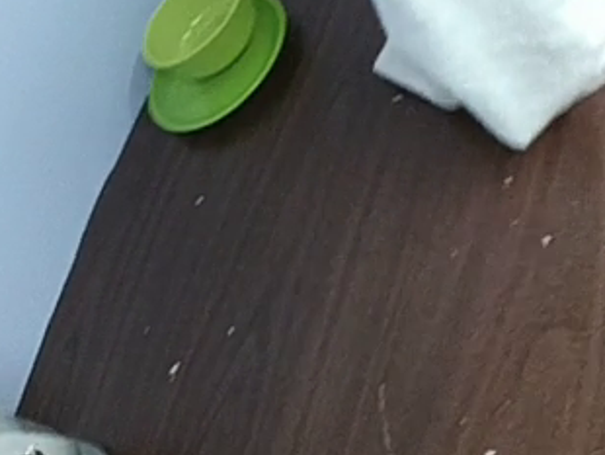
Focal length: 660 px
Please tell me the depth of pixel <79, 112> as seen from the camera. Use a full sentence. In camera coordinates, pixel <79, 112> has a depth of 57.9 cm.
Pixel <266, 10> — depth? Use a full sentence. The z-distance from the camera to pixel <266, 10> is 56.2 cm.
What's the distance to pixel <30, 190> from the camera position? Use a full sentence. Pixel <30, 190> is at a depth of 54.8 cm.
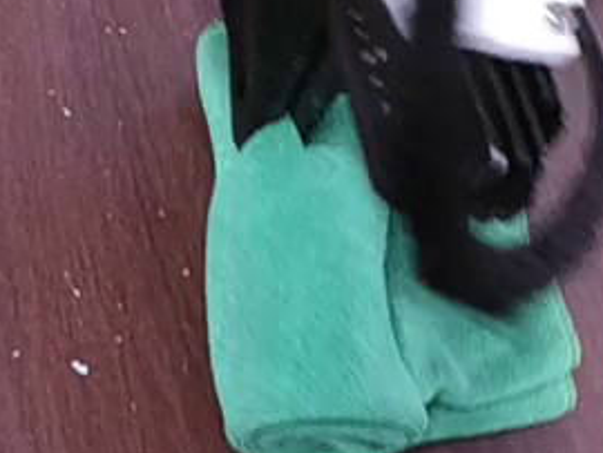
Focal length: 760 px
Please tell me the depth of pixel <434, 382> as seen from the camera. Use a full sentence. In camera coordinates, pixel <434, 382> has a depth of 23.4 cm.
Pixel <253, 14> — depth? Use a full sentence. The z-distance from the camera to pixel <253, 14> is 18.3 cm.
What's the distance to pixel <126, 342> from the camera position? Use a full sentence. Pixel <126, 342> is at a depth of 22.3 cm.
